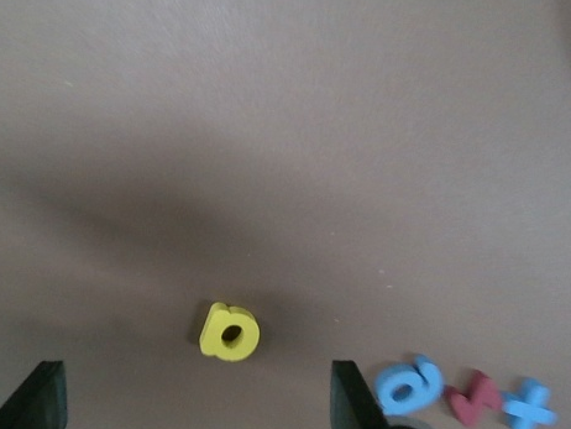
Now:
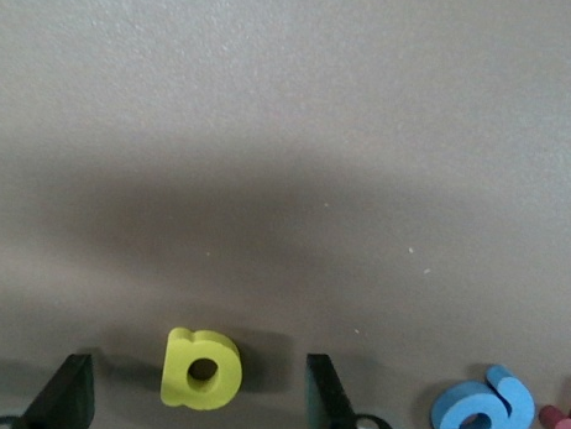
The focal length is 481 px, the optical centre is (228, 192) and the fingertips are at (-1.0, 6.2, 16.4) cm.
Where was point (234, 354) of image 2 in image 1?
[256, 324]
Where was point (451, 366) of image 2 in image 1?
[392, 351]
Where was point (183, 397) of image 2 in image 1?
[215, 350]
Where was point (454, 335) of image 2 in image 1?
[397, 330]
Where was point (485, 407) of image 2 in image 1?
[410, 380]
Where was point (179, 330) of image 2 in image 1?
[219, 304]
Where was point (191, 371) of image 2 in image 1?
[224, 333]
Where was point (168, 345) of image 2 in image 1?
[210, 313]
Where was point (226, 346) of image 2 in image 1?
[251, 319]
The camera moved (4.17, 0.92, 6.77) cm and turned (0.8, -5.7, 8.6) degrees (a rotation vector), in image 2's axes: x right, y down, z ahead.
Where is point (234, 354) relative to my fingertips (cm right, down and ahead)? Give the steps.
Match in image 1: (256, 324)
Lens distortion: small
With the camera's turn undone = (256, 324) rotated by (-0.8, 5.7, -8.6) degrees = (325, 324)
Parallax in x = 325 - 234 = 91 px
Pixels from centre = 325 - 228 = 97 px
Depth = (focal length × move right - pixels from centre × move ahead) / parallax = (481 × 4.17 - 97 × 6.77) / 91 = (2005.77 - 656.69) / 91 = 1349.08 / 91 = 14.8 cm
Right of the camera = (x - centre x) × depth / focal length = (234 - 228) × 14.8 / 481 = 0.2 cm
Down from the camera = (y - centre y) × depth / focal length = (354 - 192) × 14.8 / 481 = 5.0 cm
Offset = (right, down, depth) - fingertips = (0.2, 5.0, 14.8) - (-1.0, 6.2, 16.4) = (1.2, -1.2, -1.6) cm
If I closed now, would that point be between the fingertips? maybe
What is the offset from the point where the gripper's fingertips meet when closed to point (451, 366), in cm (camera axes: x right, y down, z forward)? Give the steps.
Match in image 1: (392, 351)
Lens distortion: small
With the camera's turn undone = (392, 351) rotated by (-0.8, 5.7, -8.6) degrees = (472, 334)
Parallax in y = 334 - 366 = -32 px
Pixels from centre = 334 - 192 = 142 px
Depth = (focal length × move down - pixels from centre × move ahead) / parallax = (481 × 0.92 - 142 × 6.77) / (-32) = (442.52 - 961.34) / (-32) = -518.82 / (-32) = 16.2 cm
Right of the camera = (x - centre x) × depth / focal length = (451 - 228) × 16.2 / 481 = 7.5 cm
Down from the camera = (y - centre y) × depth / focal length = (366 - 192) × 16.2 / 481 = 5.9 cm
Offset = (right, down, depth) - fingertips = (7.5, 5.9, 16.2) - (-1.0, 6.2, 16.4) = (8.5, -0.3, -0.2) cm
If I closed now, would that point be between the fingertips? no
